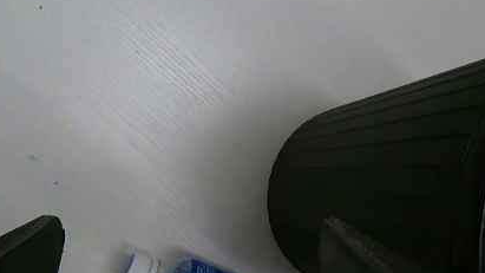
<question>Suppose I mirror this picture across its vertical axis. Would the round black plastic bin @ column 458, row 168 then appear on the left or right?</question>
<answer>left</answer>
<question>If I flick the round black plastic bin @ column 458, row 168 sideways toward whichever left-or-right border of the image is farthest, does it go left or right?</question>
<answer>left</answer>
